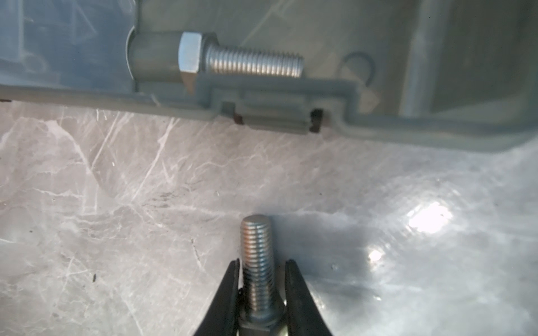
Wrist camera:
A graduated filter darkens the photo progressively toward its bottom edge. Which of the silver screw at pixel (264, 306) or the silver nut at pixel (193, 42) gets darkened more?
the silver screw
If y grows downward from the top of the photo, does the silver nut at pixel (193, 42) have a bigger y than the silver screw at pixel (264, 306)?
no
